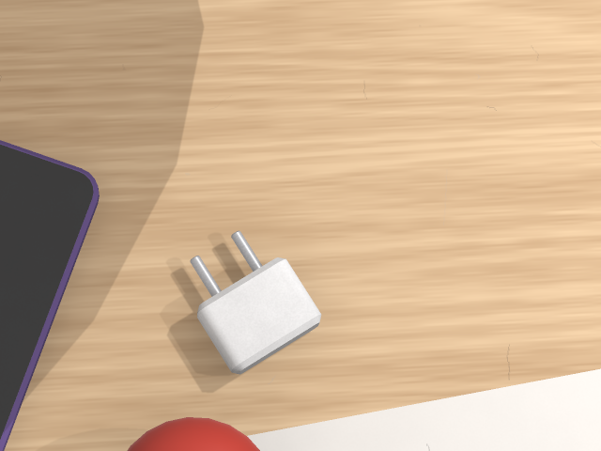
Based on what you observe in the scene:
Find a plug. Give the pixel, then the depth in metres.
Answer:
(255, 310), 0.667 metres

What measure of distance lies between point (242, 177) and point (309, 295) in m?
0.059

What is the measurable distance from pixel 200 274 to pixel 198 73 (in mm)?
86

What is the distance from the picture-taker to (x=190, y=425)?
2.067 feet

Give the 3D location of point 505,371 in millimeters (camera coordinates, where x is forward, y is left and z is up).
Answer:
(686, -81, -58)

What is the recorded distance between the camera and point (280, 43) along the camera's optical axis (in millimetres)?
709

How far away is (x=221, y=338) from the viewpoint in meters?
0.665

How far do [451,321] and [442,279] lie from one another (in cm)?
1.7

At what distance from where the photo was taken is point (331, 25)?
712mm

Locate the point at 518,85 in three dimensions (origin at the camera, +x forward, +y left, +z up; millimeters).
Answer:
(712, -90, 57)

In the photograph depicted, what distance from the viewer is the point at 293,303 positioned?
0.669m

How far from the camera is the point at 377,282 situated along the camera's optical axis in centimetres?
69.1

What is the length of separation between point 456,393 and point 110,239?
15.0 centimetres

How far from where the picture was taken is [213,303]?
26.26 inches

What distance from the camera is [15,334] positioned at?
66.9 centimetres
